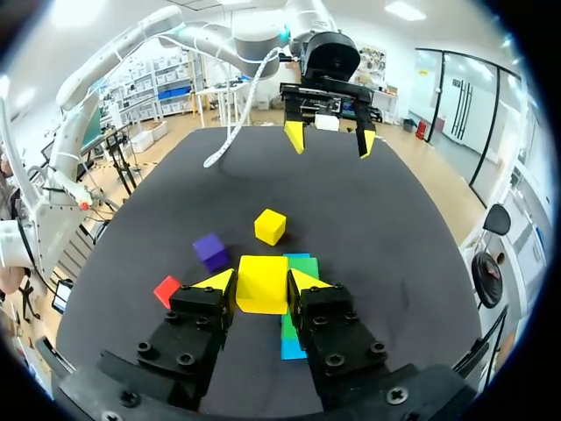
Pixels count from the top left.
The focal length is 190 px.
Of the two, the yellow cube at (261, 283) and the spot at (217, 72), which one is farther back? the spot at (217, 72)
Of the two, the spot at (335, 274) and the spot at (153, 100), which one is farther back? the spot at (153, 100)
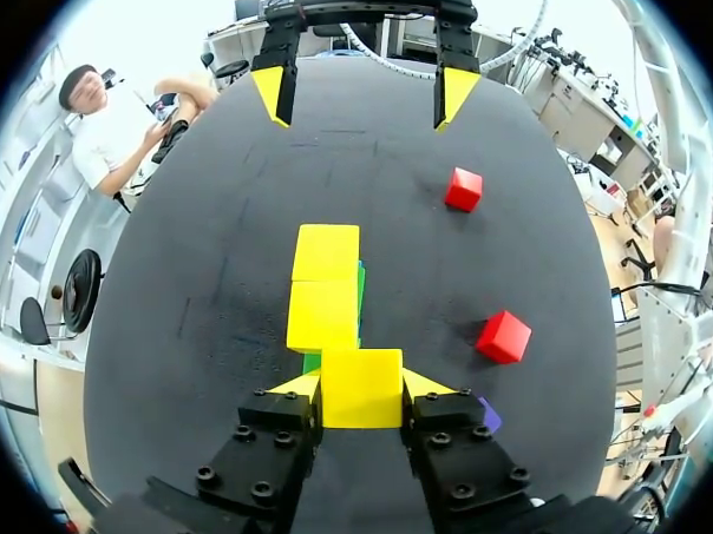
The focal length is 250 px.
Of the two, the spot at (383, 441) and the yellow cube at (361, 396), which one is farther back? the spot at (383, 441)
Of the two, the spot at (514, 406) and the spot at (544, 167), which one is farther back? the spot at (544, 167)
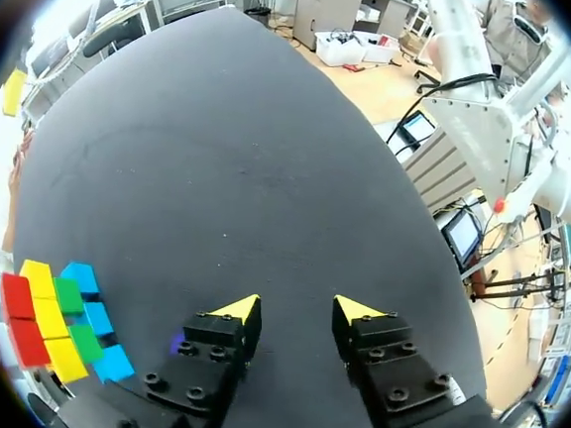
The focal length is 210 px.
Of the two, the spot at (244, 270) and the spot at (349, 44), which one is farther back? the spot at (349, 44)
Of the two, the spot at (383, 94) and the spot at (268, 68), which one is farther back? the spot at (383, 94)
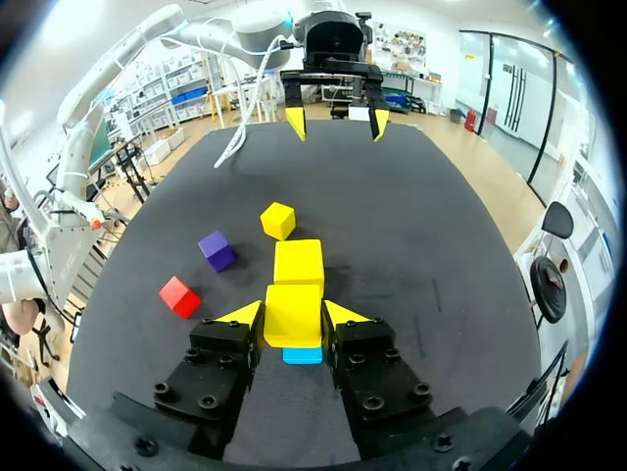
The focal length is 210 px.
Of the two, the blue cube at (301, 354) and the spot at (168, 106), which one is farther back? the spot at (168, 106)
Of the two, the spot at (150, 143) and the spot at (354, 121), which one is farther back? the spot at (150, 143)
